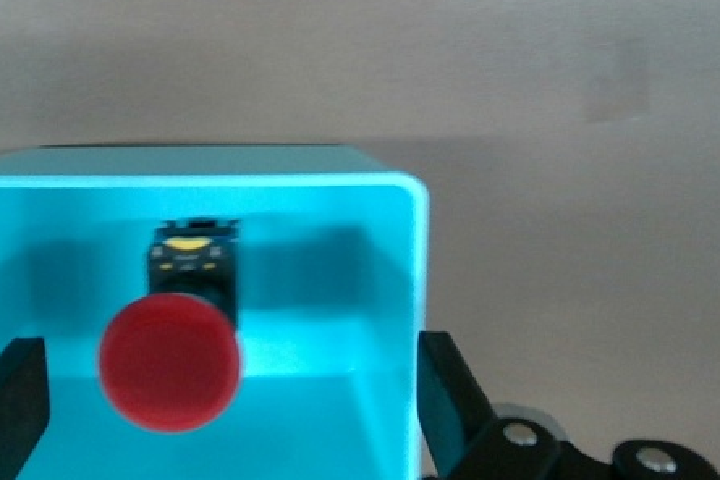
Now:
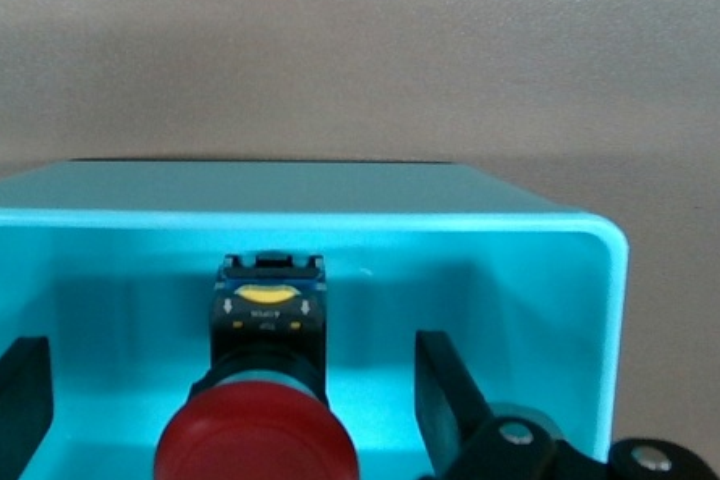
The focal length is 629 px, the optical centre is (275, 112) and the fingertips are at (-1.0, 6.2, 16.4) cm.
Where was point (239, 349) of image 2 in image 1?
[164, 282]
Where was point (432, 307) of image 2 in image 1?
[325, 262]
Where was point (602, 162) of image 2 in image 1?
[459, 142]
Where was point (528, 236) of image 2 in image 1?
[361, 191]
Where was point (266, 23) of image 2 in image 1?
[192, 36]
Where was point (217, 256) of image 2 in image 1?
[157, 221]
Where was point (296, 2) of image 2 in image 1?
[216, 20]
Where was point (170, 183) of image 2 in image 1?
[113, 159]
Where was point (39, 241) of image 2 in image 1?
[16, 205]
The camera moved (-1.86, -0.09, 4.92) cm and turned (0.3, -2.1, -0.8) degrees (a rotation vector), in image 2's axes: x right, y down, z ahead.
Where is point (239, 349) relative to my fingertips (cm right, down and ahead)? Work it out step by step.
In image 1: (164, 282)
Lens distortion: small
Without the rotation = (164, 282) rotated by (-0.3, 2.1, 0.8) degrees = (185, 283)
Shift in y = 283 − 349 = -66 px
Pixels from centre = 283 − 112 = 171 px
Depth = (focal length × move down − pixels from centre × move ahead) ÷ shift = (629 × (-0.09) − 171 × 4.92) ÷ (-66) = (-56.61 − 841.32) ÷ (-66) = -897.93 ÷ (-66) = 13.6 cm
Right of the camera = (x − centre x) × depth ÷ focal length = (239 − 275) × 13.6 ÷ 629 = -0.8 cm
Down from the camera = (y − centre y) × depth ÷ focal length = (349 − 112) × 13.6 ÷ 629 = 5.1 cm
From the fingertips = (right, down, depth) − fingertips = (-0.8, 5.1, 13.6) − (-1.0, 6.2, 16.4) = (0.2, -1.1, -2.8) cm
Is that point where the fingertips would close? maybe
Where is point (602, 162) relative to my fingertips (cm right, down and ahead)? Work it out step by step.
In image 1: (459, 142)
Lens distortion: small
Without the rotation = (459, 142) rotated by (-0.3, 2.1, 0.8) degrees = (484, 148)
Shift in x = 484 − 602 = -118 px
Pixels from centre = 484 − 275 = 209 px
Depth = (focal length × move right − pixels from centre × move ahead) ÷ shift = (629 × (-1.86) − 209 × 4.92) ÷ (-118) = (-1169.94 − 1028.28) ÷ (-118) = -2198.22 ÷ (-118) = 18.6 cm
Right of the camera = (x − centre x) × depth ÷ focal length = (602 − 275) × 18.6 ÷ 629 = 9.7 cm
Down from the camera = (y − centre y) × depth ÷ focal length = (162 − 112) × 18.6 ÷ 629 = 1.5 cm
From the fingertips = (right, down, depth) − fingertips = (9.7, 1.5, 18.6) − (-1.0, 6.2, 16.4) = (10.7, -4.7, 2.2) cm
Is that point where the fingertips would close? no
